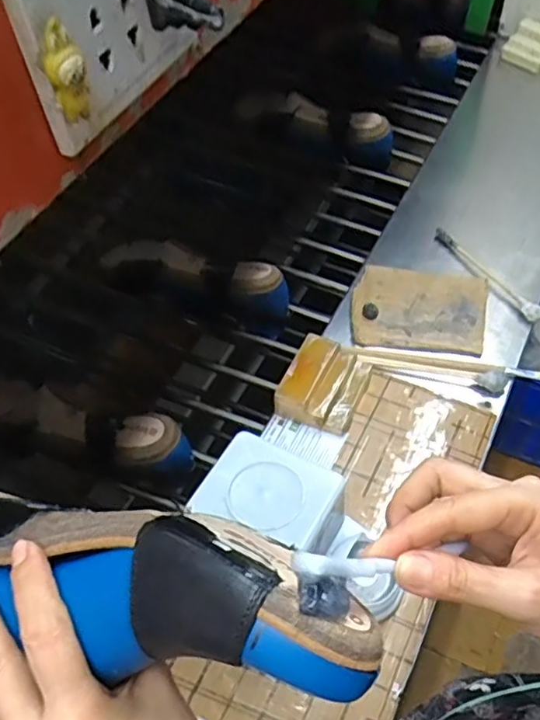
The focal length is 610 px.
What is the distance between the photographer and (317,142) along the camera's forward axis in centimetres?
107.1

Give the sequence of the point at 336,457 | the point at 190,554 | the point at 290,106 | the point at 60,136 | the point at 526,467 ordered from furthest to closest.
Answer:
the point at 526,467, the point at 290,106, the point at 336,457, the point at 60,136, the point at 190,554

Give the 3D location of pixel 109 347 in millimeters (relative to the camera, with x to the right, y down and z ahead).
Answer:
(-254, -9, 1067)

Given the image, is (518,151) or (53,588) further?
(518,151)

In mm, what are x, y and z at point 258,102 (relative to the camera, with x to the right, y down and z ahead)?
(-8, -396, 1090)

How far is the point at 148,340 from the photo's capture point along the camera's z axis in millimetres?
1083

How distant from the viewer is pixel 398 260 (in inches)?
36.32

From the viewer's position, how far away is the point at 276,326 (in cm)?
83.7

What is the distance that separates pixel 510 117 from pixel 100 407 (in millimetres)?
876

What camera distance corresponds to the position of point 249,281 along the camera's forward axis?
0.814m

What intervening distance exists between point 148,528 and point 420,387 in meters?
0.523

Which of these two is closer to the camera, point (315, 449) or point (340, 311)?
point (315, 449)

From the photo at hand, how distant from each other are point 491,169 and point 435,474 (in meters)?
0.902

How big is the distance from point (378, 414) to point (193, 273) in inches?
12.11

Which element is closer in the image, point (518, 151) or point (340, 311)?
point (340, 311)

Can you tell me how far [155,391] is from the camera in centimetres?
108.5

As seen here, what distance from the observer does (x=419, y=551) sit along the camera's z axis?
0.242 meters

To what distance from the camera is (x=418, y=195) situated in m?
0.967

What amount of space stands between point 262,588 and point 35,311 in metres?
0.858

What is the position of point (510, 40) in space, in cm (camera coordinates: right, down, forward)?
(44.8, -57.2, 120.4)

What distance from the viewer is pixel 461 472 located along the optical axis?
10.83 inches

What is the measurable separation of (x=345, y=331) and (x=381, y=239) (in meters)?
0.218

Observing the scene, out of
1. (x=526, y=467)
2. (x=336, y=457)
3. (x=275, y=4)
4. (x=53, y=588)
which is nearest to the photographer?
(x=53, y=588)
